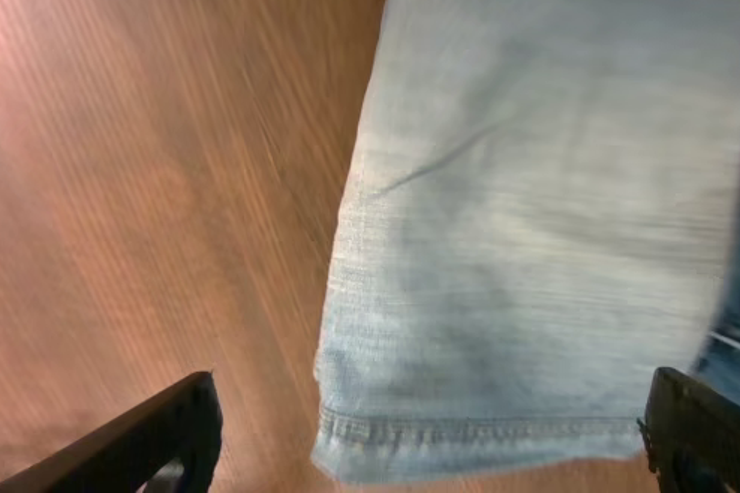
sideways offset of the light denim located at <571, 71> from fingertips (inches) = 2 to the right
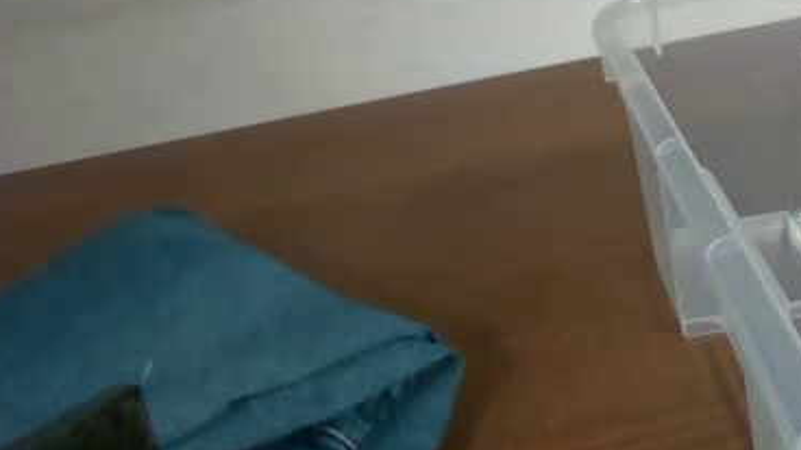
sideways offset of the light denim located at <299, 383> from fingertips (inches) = 3 to the left
